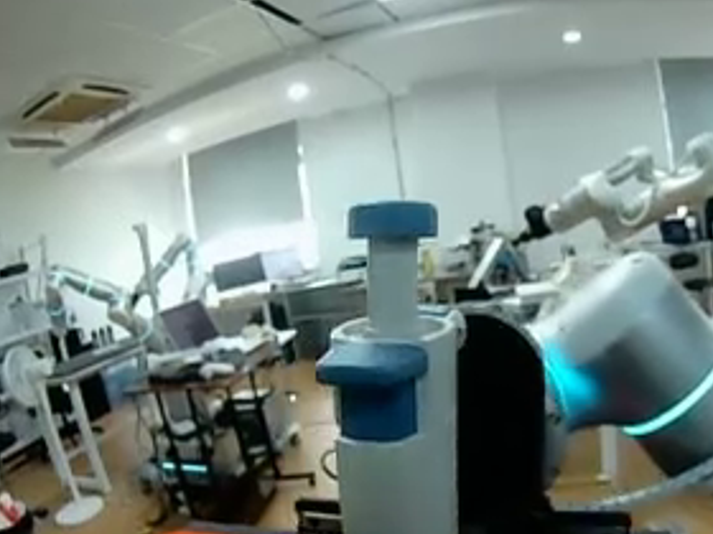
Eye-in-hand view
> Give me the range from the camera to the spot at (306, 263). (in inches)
236.2 inches.
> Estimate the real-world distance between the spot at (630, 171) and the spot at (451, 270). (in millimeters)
2105 millimeters.
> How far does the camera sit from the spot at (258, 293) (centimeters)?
563.9 centimeters.
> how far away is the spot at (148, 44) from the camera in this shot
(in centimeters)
315.8 centimeters.
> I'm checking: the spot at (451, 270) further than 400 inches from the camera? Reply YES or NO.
NO.
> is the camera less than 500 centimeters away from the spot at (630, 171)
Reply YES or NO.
YES.
